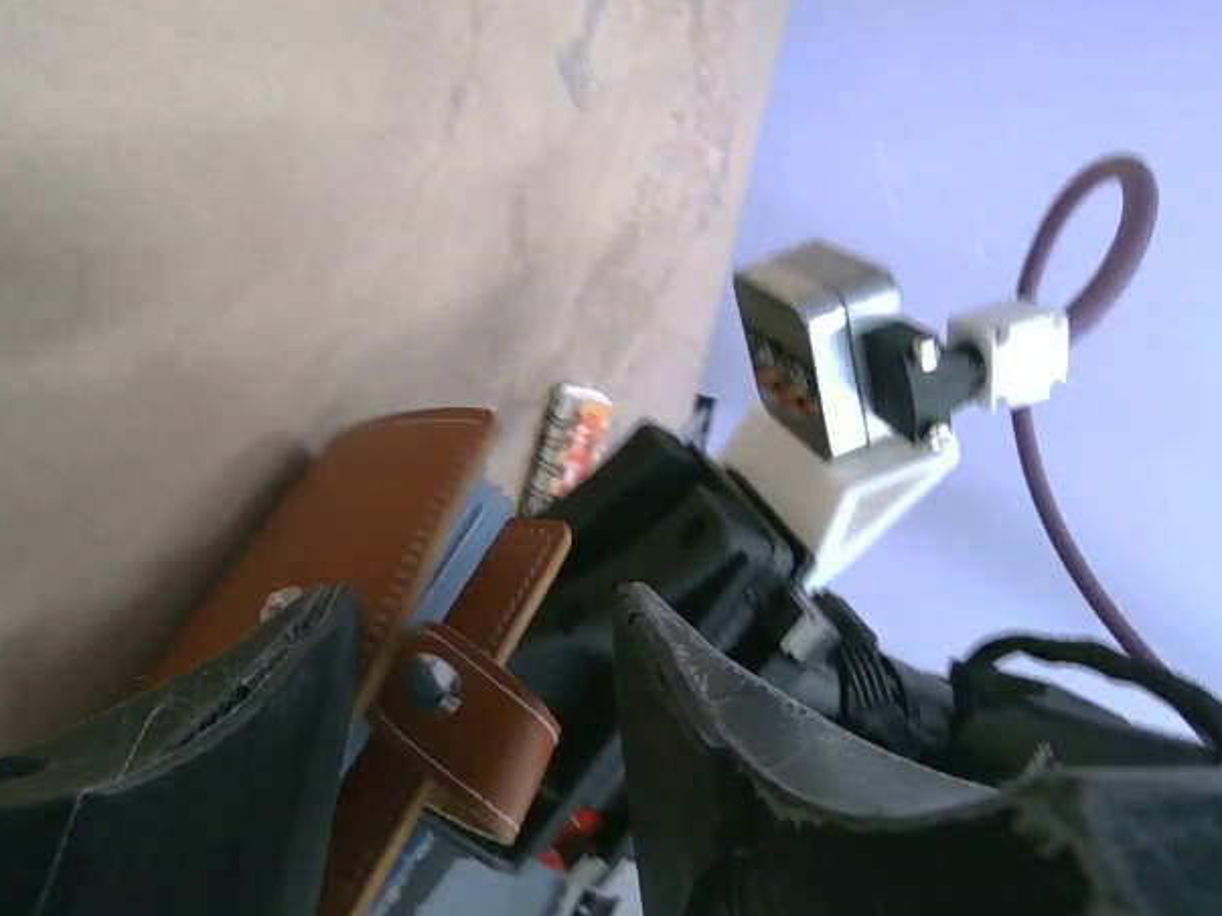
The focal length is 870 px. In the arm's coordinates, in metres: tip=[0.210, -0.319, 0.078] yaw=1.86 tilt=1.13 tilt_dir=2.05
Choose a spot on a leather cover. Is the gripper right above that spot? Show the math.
Leather cover: pixel (463, 762)
Spot straight below the gripper: (396, 571)
Offset right in the image: about -0.019 m, ignoring height (the point only appears right of the landing spot because of the viewpoint)
Offset up in the image: about -0.017 m
Image right, in the arm's axes = (cos(yaw), sin(yaw)) = (cos(1.86), sin(1.86)) = (-0.285, 0.958)
Image up, in the arm's axes = (-sin(yaw), cos(yaw)) = (-0.958, -0.285)
Move = offset right * image right + offset up * image up = -0.019 * (-0.285, 0.958) + (-0.017) * (-0.958, -0.285) = (0.022, -0.013) m
New position = tip + move = (0.210, -0.319) + (0.022, -0.013) = (0.232, -0.332) m
Length of the move = sqrt(0.022^2 + (-0.013)^2) = 0.026 m
Lined up (within 0.02 m)? 0.026 >= 0.02, so no
